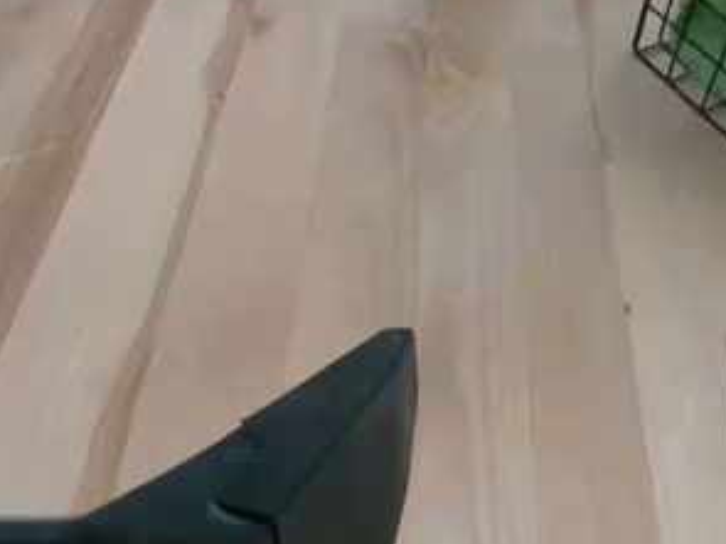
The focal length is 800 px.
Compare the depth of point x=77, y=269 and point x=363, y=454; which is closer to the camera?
That would be point x=363, y=454.
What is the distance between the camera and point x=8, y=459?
Around 0.272m.
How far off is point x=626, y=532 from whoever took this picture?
Around 0.277m.
